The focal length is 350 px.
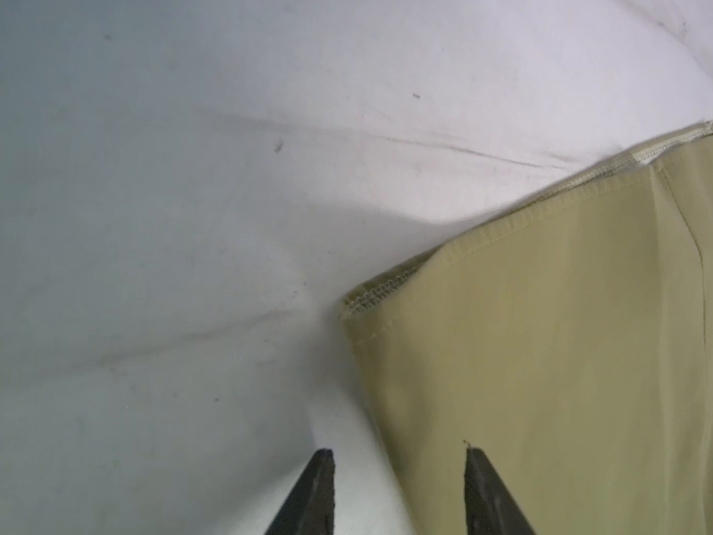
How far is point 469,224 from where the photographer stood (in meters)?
0.13

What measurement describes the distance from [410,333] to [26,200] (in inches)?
3.87

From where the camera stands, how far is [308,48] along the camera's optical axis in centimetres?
9.9

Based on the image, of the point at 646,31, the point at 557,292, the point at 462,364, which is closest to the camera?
the point at 462,364

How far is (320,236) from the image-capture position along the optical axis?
0.10m

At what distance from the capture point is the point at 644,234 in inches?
7.13

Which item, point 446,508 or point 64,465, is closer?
point 64,465

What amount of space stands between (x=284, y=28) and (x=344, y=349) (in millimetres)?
85

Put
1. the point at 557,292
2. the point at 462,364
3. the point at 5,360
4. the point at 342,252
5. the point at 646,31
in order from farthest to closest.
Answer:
1. the point at 646,31
2. the point at 557,292
3. the point at 462,364
4. the point at 342,252
5. the point at 5,360

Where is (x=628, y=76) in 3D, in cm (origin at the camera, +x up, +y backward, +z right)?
(9.6, -17.3, 14.6)

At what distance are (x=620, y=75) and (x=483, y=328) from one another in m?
0.15

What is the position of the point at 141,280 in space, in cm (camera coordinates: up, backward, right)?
(-0.3, -8.5, -4.8)

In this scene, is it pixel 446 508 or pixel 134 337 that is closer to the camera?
pixel 134 337

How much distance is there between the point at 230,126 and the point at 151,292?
42 mm

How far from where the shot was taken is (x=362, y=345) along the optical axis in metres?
0.11

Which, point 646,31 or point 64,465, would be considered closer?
point 64,465

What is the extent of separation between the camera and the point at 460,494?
131mm

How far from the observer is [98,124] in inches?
3.17

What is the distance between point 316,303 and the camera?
0.10 meters

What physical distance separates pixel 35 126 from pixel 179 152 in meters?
0.02

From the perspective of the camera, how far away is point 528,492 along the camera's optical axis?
14.6 cm

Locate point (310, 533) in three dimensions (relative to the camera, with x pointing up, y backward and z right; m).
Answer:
(-0.050, -0.073, -0.009)

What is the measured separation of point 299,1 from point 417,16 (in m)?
0.04
